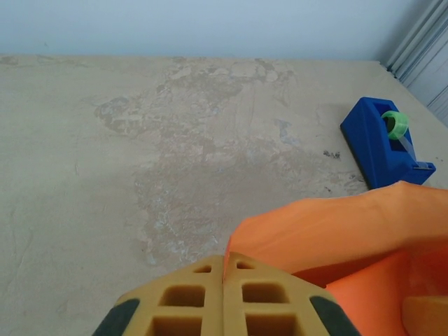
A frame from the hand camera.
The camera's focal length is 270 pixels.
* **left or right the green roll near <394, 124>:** Right
